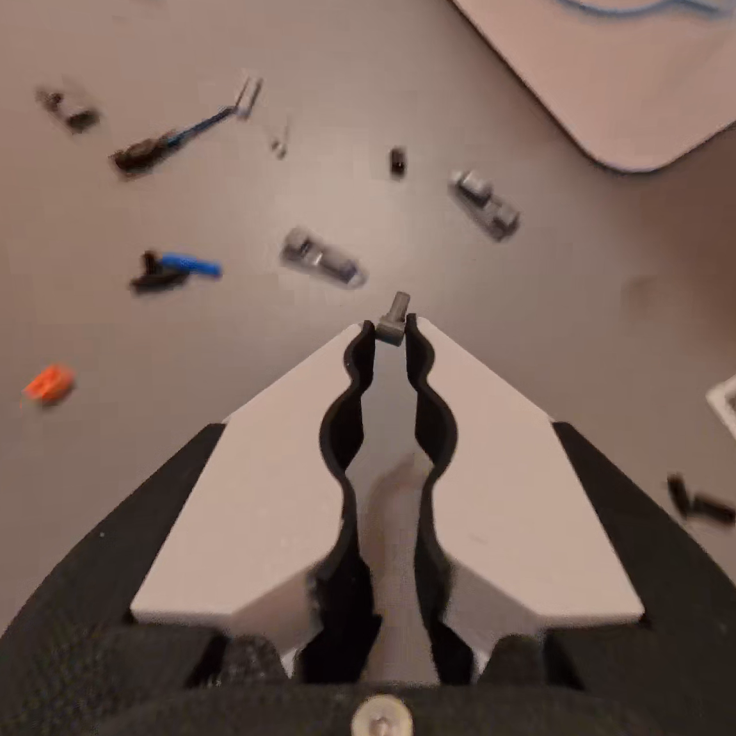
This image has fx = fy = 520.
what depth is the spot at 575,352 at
8.6 in
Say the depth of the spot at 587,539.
2.8 in
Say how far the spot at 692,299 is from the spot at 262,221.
7.7 in
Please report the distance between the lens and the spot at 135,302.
8.9 in
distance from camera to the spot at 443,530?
2.9 in
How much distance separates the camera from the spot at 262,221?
9.3 in
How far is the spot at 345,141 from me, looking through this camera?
9.7 in
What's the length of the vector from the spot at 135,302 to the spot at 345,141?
4.8 in
